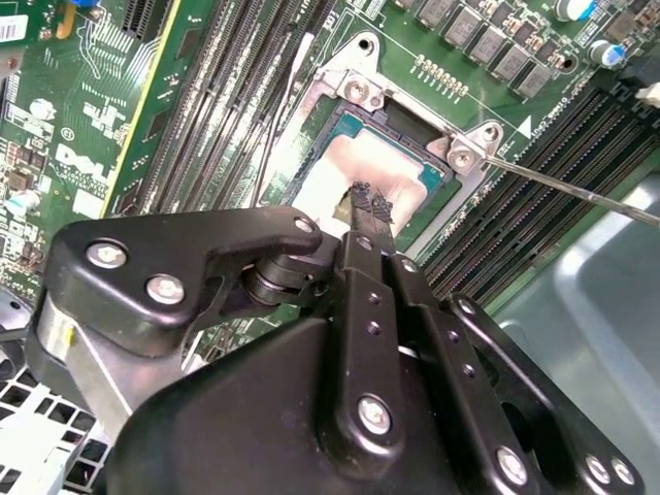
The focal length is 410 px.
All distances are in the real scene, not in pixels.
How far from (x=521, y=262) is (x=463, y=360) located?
0.108m

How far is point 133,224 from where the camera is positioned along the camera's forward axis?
79 millimetres

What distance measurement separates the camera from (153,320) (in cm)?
6.5

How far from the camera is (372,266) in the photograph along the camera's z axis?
4.38 inches

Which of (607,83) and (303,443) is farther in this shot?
(607,83)

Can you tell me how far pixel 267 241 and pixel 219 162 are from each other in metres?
0.074

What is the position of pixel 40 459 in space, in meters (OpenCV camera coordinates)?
(-0.153, 0.114, 0.216)

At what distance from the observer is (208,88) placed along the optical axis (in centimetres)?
14.5

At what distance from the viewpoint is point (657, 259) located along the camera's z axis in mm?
144

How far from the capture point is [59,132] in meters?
0.160

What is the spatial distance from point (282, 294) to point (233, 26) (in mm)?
91

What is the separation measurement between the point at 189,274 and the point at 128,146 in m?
0.074

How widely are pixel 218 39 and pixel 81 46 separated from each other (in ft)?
0.165

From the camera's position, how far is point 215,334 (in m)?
0.210

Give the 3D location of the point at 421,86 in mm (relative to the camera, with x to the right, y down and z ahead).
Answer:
(33, -56, 144)

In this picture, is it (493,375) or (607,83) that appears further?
(607,83)

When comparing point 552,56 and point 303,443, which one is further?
point 552,56

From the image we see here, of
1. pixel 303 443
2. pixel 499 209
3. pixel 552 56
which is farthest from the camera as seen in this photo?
pixel 499 209

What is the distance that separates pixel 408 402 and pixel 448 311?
4.5 cm

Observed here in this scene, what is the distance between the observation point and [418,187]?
15.6 cm

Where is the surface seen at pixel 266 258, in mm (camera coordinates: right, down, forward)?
(-16, 3, 106)

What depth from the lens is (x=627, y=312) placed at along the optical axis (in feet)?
0.471

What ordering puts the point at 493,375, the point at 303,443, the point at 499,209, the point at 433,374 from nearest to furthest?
the point at 303,443
the point at 433,374
the point at 493,375
the point at 499,209
